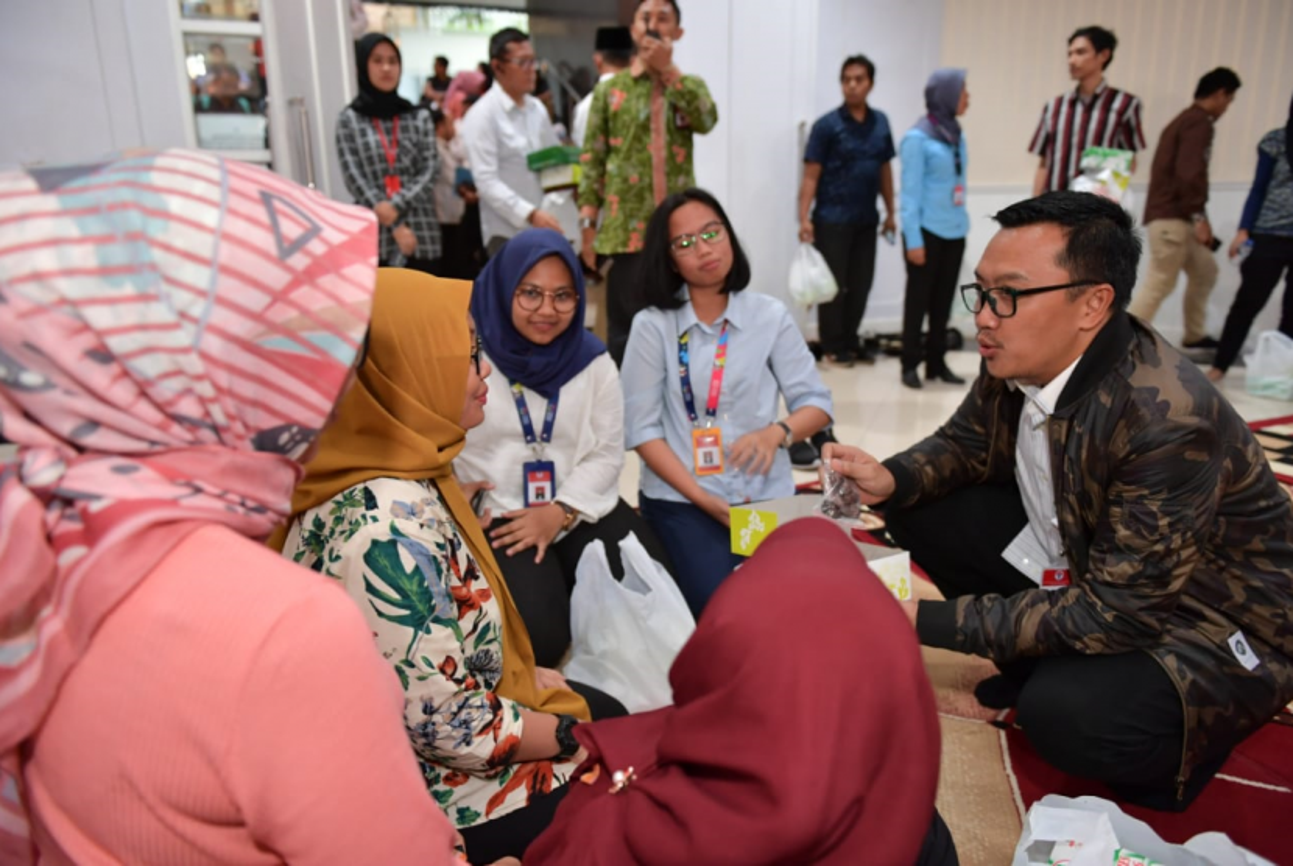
real distance the eyeglasses near <1007, 296> to the id lanyard near <712, 379> (meters) ... 0.59
the white plastic bag near <627, 626>_width (meters) ... 0.23
approx. length of the cardboard box on floor (meters) ... 0.28
the eyeglasses near <1007, 296> estimated length (meters) ... 0.17
the black trousers near <1060, 690> → the white plastic bag near <627, 626> length (meters) ... 0.55
